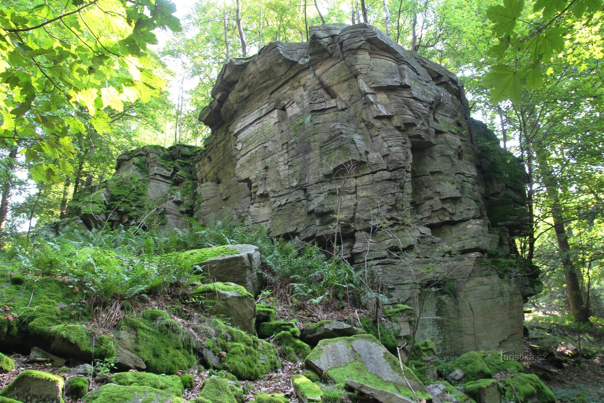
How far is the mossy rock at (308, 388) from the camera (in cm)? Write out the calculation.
Edge pixels: (294, 374), (316, 401)
Actual span ≈ 39.4 cm
Span in pixels = √((316 - 294)² + (401 - 374)²) = 35 px
Focal length ≈ 360 px
Distance = focal length × actual span / span in pixels = 360 × 39.4 / 35 = 405.3 cm
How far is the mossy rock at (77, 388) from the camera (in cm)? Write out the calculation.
Edge pixels: (76, 376), (76, 400)
Actual span ≈ 19.8 cm
Span in pixels = 400 - 376 = 24 px
Distance = focal length × actual span / span in pixels = 360 × 19.8 / 24 = 297.0 cm
